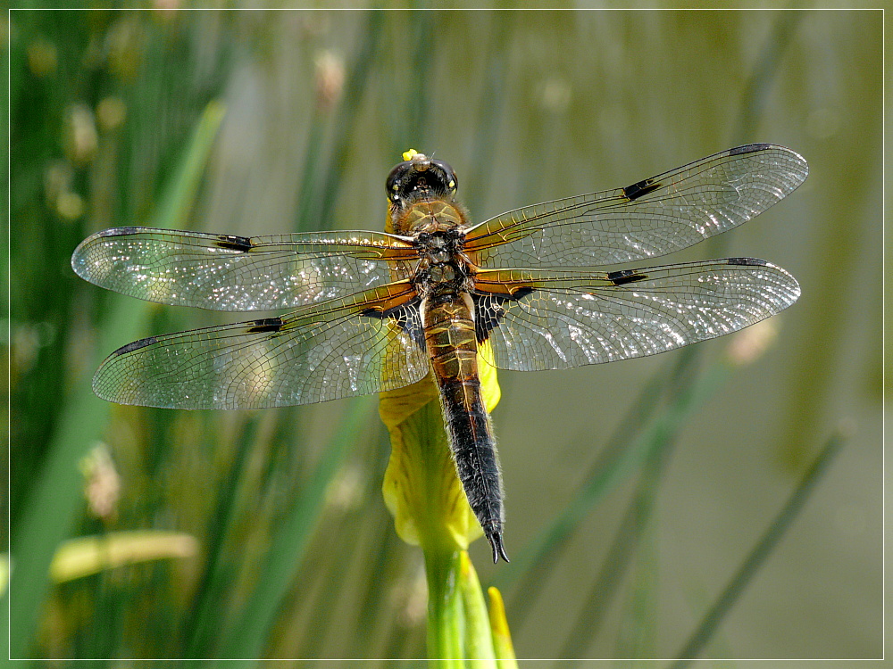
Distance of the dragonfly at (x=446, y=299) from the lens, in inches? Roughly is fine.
Around 3 inches
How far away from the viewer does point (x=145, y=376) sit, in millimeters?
Around 81 millimeters
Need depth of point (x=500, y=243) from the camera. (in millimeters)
Around 89 millimeters
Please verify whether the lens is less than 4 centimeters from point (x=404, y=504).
Nope
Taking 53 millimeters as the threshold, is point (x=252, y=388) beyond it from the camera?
Yep
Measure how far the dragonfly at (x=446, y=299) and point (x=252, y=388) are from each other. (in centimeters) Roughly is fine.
Around 2 centimeters
